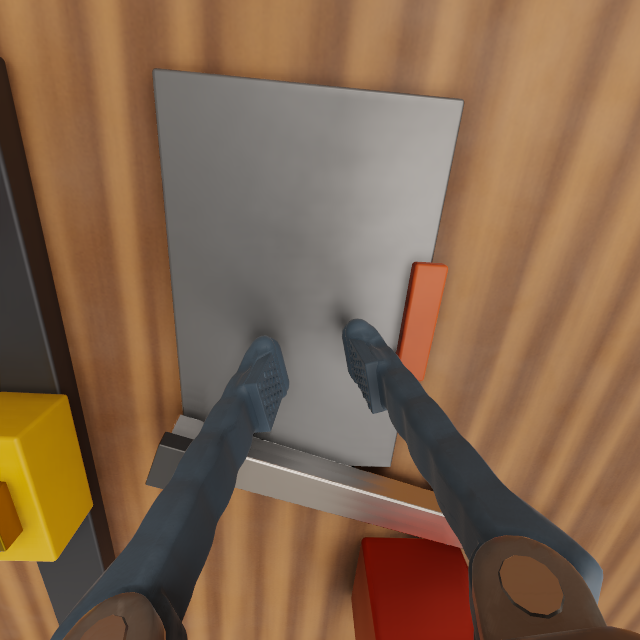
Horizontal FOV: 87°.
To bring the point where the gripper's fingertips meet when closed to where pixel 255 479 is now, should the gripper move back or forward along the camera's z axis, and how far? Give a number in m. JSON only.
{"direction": "forward", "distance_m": 0.033}

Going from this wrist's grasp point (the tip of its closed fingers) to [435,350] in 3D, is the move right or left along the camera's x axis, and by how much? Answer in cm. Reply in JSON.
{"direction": "right", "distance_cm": 7.5}

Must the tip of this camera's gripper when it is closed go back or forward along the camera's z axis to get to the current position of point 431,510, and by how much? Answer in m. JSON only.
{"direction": "forward", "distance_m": 0.054}

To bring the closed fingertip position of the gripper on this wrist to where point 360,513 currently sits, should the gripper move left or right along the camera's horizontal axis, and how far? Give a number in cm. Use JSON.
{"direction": "right", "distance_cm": 3.0}

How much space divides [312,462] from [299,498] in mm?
25

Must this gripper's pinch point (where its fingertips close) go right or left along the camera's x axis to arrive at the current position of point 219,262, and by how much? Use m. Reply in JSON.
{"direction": "left", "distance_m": 0.050}

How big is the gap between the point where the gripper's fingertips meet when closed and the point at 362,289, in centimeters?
4.5

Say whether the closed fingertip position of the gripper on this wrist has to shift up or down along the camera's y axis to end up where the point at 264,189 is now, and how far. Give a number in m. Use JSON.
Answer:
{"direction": "up", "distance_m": 0.083}

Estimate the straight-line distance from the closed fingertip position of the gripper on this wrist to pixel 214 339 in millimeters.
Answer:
61

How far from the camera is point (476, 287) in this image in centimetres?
19.6

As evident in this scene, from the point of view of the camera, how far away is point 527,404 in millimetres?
229

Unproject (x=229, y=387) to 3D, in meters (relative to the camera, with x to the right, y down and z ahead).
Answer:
(-0.038, 0.028, 0.141)

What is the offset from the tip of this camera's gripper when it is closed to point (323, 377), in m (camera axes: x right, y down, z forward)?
(0.005, 0.016, 0.029)

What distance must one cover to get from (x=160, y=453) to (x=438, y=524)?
0.19 m

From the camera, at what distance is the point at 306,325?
192 millimetres

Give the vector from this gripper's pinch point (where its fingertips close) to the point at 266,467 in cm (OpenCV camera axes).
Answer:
(-3.0, 7.0, 2.8)

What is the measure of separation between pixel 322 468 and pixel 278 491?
3.1cm

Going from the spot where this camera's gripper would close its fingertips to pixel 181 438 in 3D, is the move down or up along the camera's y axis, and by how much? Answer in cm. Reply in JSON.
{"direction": "down", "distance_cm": 4.7}

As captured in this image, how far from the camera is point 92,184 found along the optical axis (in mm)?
170

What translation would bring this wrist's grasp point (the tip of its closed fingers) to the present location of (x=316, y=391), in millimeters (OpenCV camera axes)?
(0, 25, 33)
